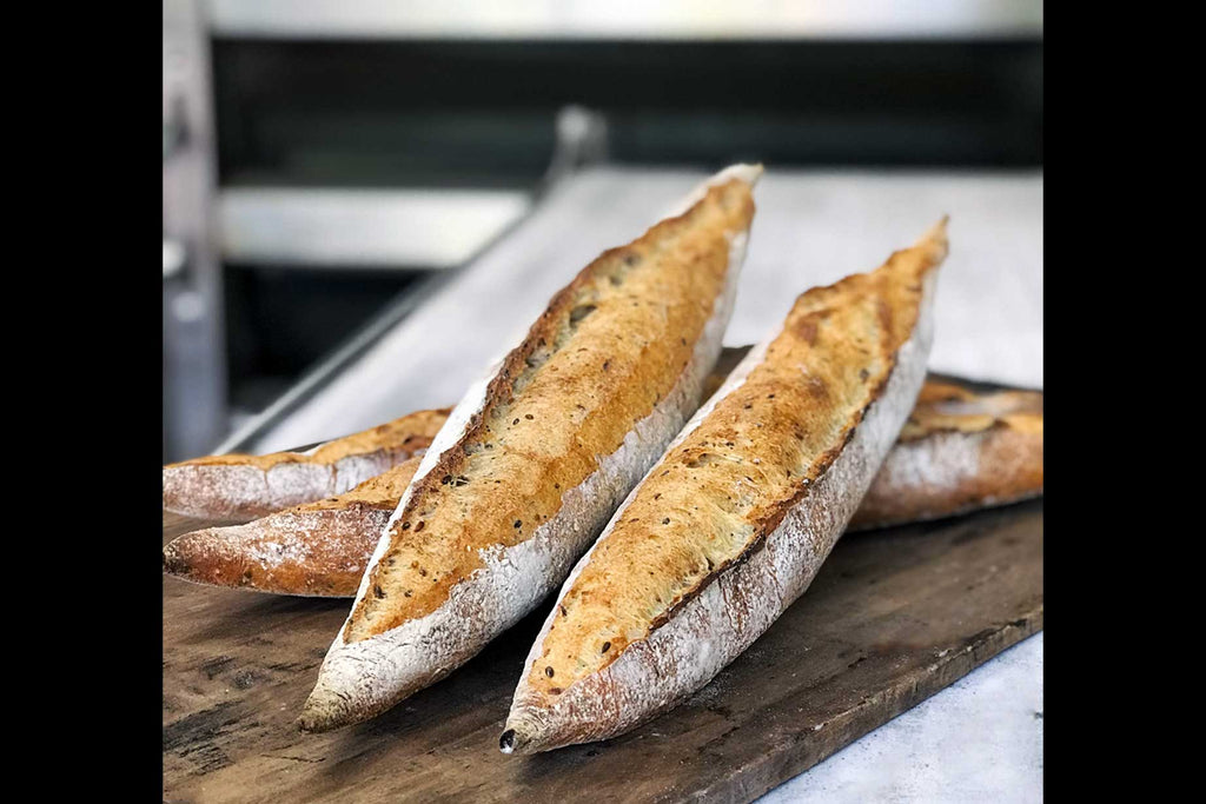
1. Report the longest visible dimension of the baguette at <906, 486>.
Approx. 41.0 centimetres.
